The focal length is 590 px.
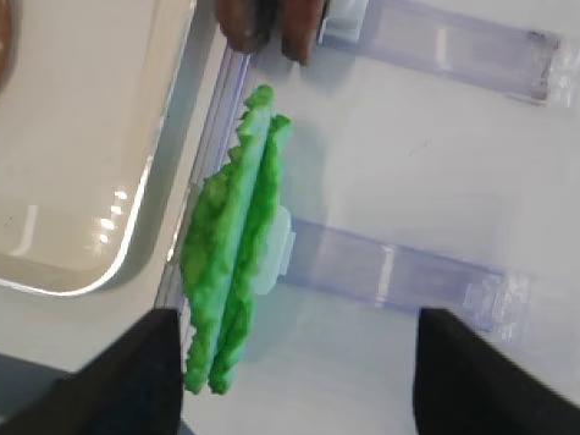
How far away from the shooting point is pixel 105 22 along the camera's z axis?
0.31 meters

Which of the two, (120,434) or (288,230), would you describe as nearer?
(120,434)

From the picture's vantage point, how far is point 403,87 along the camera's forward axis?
31.4cm

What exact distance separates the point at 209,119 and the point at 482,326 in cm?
17.9

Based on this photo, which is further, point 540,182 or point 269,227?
point 540,182

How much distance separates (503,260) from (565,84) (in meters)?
0.10

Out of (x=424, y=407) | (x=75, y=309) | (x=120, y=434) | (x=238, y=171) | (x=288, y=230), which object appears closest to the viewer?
(x=120, y=434)

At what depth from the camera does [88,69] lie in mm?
309

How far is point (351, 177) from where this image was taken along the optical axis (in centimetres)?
31.1

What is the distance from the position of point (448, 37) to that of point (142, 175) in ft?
0.57

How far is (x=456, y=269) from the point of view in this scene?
310 mm

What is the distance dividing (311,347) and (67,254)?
132 millimetres

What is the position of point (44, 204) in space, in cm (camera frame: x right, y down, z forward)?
(-12.3, -0.6, 30.4)

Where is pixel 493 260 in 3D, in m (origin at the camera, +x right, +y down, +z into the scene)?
(0.107, 0.023, 0.310)

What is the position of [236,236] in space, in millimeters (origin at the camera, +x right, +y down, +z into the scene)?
(-17, 6, 185)

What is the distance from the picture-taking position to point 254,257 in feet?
0.65

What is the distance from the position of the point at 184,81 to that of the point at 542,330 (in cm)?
22.6

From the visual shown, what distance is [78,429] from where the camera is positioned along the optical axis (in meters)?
0.07

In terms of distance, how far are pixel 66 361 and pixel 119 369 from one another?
233 mm

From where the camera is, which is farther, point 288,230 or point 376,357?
point 376,357

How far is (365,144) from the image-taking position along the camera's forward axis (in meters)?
0.31

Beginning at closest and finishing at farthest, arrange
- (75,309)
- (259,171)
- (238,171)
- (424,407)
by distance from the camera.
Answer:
1. (424,407)
2. (238,171)
3. (259,171)
4. (75,309)

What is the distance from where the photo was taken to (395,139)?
1.025ft
